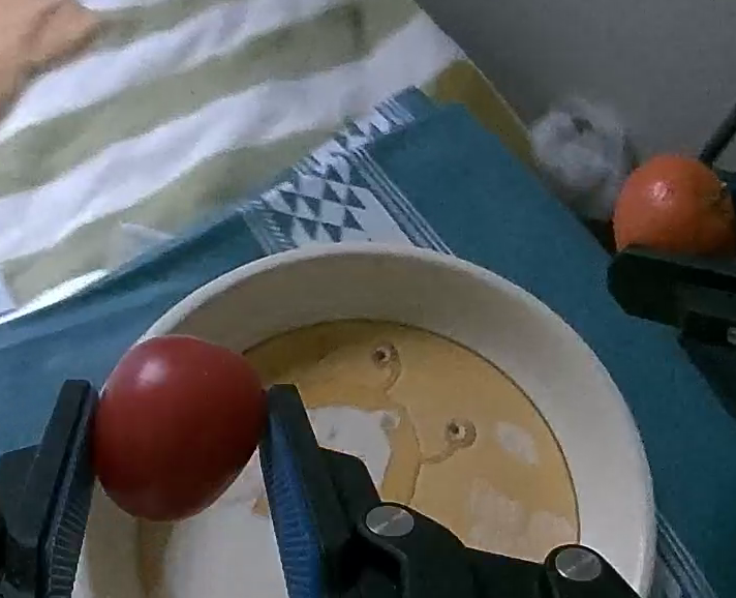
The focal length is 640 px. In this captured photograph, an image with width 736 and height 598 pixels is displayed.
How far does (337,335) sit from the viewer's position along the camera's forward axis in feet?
0.819

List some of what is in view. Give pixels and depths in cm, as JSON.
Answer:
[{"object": "red tomato", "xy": [176, 426], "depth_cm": 9.9}, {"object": "white bowl", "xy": [613, 421], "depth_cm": 23.0}, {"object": "orange", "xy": [674, 216], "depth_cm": 14.2}]

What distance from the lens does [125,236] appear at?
0.473 m

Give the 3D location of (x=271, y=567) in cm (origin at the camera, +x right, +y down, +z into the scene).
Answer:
(-2.8, 9.1, 20.0)

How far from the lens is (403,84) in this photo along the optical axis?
610 millimetres

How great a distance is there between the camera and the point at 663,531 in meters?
0.243

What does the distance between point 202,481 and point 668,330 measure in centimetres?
25.6

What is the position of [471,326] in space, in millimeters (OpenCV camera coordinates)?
(42, 11, 255)

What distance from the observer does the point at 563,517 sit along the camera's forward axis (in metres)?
0.231

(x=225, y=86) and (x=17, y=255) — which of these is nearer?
(x=17, y=255)

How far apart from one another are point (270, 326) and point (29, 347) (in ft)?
0.313

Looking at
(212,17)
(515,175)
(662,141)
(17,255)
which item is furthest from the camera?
(662,141)

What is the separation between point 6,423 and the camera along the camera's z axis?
0.204 metres

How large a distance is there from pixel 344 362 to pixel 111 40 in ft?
1.726

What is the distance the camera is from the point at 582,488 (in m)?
0.234

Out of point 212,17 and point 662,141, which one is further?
point 662,141

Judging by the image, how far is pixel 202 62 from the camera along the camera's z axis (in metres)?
0.595

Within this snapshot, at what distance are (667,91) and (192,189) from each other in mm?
584
